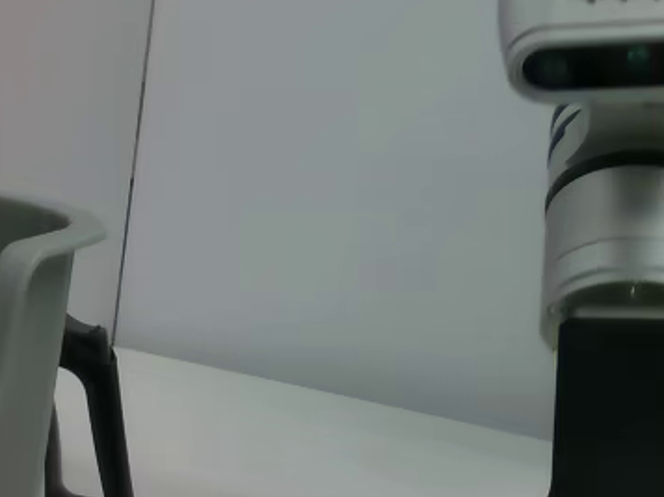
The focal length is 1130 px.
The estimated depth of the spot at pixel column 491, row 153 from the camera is 84.3 cm.
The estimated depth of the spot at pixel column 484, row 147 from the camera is 84.3 cm.
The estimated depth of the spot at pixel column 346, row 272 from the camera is 87.4 cm.
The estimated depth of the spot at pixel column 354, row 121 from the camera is 85.7 cm.
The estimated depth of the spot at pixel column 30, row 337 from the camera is 25.5 cm.
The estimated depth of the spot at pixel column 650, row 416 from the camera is 29.4 cm.
